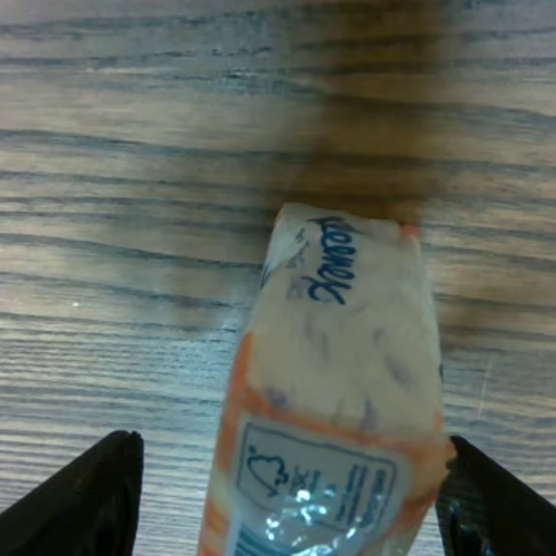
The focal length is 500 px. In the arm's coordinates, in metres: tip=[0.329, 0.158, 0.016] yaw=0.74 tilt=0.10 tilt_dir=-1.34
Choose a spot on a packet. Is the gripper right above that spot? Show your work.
Packet: at (332, 450)
Spot straight below the gripper: (297, 380)
Offset right in the image ~ 0.007 m
Offset up in the image ~ 0.025 m (as if seen from straight overhead; perspective puts the point's pixel below the landing spot)
Image right, in the arm's axes = (cos(yaw), sin(yaw)) = (cos(0.74), sin(0.74)) = (0.738, 0.674)
Image up, in the arm's axes = (-sin(yaw), cos(yaw)) = (-0.674, 0.738)
Move = offset right * image right + offset up * image up = 0.007 * (0.738, 0.674) + 0.025 * (-0.674, 0.738) = (-0.012, 0.023) m
New position = tip + move = (0.329, 0.158) + (-0.012, 0.023) = (0.317, 0.181) m
Length of the move = sqrt((-0.012)**2 + 0.023**2) = 0.026 m
Lined up (within 0.02 m)? 0.026 >= 0.02, so no
